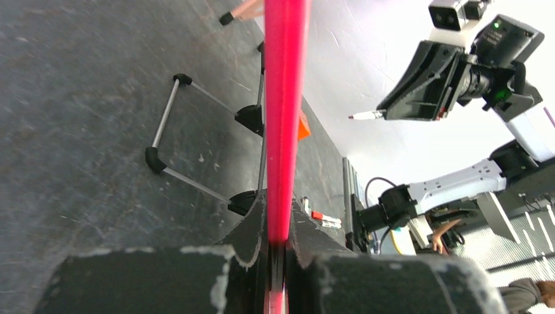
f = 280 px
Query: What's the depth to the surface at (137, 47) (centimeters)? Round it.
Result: Maybe 32cm.
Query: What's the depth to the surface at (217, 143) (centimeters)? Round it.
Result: Maybe 37cm.
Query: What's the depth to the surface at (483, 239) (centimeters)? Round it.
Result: Maybe 397cm.
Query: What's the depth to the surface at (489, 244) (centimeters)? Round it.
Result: Maybe 392cm.
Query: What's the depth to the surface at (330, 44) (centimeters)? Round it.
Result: Maybe 83cm.
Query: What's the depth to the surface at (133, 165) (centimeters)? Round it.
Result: Maybe 25cm.
